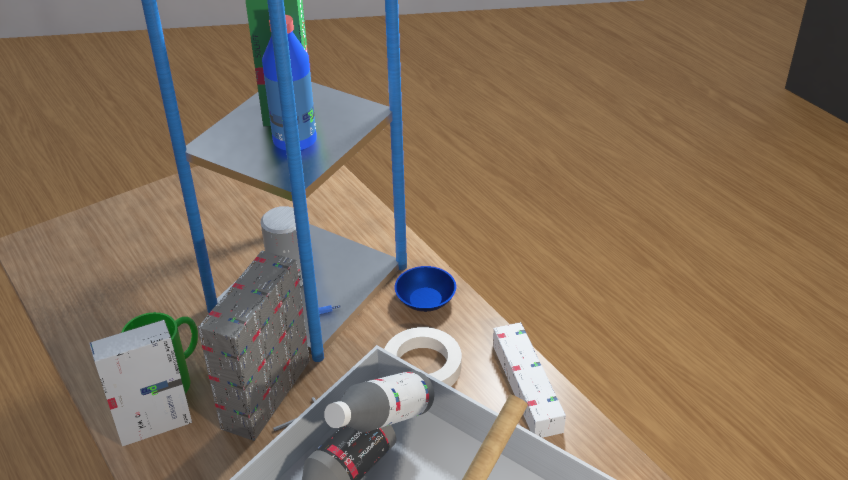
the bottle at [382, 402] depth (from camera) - 1.24 meters
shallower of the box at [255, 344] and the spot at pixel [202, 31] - The box at [255, 344]
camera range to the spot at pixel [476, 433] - 1.37 meters
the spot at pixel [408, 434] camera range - 1.39 meters
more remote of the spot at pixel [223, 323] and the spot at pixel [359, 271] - The spot at pixel [359, 271]
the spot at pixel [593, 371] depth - 2.44 meters
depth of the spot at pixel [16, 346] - 2.53 meters
